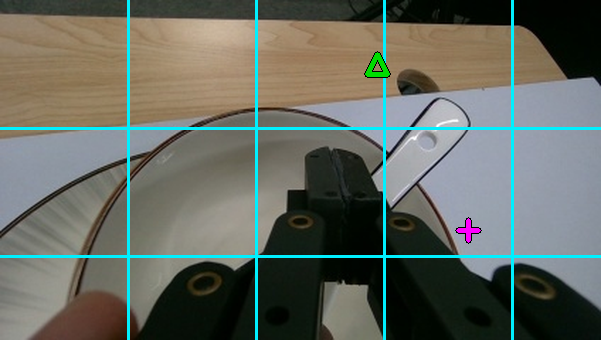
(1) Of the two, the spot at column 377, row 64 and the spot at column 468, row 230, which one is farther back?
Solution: spot at column 377, row 64
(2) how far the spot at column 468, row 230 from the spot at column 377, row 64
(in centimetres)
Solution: 16.4
